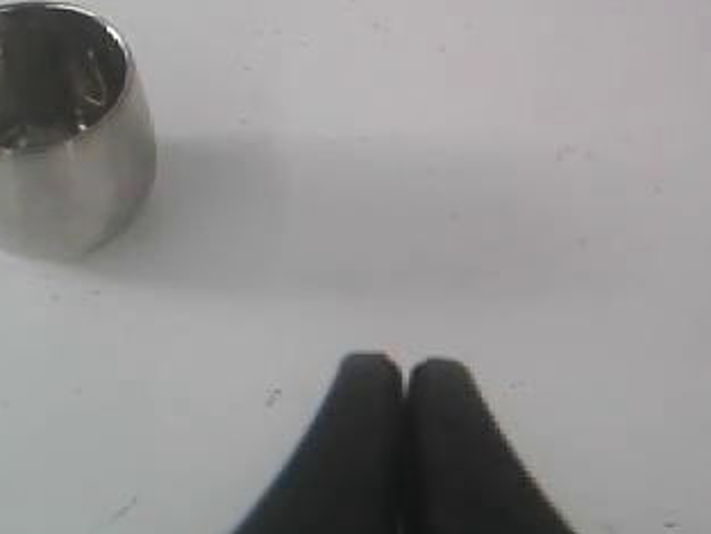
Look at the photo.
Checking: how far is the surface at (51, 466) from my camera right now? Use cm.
Roughly 38.9 centimetres from the viewpoint.
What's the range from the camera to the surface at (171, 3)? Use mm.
It's about 504 millimetres away.
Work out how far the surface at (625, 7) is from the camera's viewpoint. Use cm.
51.6 centimetres or so.
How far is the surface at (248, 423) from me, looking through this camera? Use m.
Around 0.399 metres.
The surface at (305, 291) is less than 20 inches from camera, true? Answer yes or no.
Yes.
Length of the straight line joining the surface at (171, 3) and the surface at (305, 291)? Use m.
That's roughly 0.163 metres.
